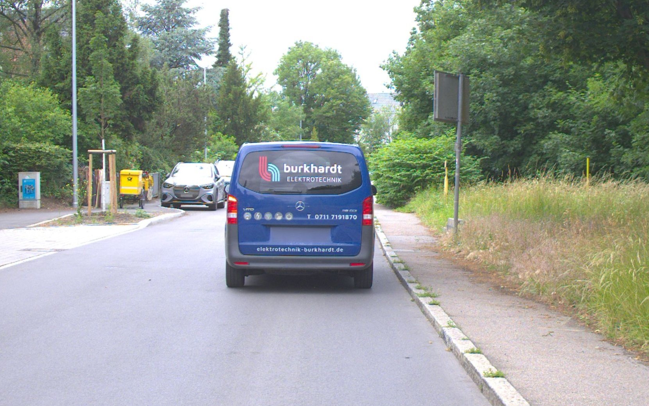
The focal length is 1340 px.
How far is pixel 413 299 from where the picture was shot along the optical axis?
15.9 meters

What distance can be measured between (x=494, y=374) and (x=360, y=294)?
7.20 meters

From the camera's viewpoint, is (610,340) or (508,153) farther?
(508,153)

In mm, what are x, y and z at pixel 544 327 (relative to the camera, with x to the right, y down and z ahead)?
(2091, 1178, 12715)

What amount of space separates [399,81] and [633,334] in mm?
49893

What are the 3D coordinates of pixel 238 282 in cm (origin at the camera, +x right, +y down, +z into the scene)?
(-106, 97, 1652)

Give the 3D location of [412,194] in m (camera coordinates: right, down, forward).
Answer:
(3.11, -0.28, 47.60)

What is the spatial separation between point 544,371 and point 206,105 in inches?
2141

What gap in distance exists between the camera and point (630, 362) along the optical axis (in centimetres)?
1048

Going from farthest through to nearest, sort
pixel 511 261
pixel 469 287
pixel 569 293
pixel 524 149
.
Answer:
pixel 524 149
pixel 511 261
pixel 469 287
pixel 569 293

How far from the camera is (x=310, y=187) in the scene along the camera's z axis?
621 inches

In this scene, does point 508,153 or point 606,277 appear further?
point 508,153

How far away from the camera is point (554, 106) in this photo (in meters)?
48.3

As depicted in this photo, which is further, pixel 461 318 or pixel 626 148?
pixel 626 148

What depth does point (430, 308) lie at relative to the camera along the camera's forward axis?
14562 millimetres

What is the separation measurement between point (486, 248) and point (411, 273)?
3.80 m

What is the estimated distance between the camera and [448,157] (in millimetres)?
47751

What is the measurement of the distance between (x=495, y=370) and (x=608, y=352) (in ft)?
6.11

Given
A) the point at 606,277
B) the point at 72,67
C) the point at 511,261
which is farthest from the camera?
the point at 72,67

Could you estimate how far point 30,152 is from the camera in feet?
138

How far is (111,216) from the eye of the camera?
35.6 meters

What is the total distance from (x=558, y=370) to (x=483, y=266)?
10.7m

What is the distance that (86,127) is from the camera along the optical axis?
139 ft
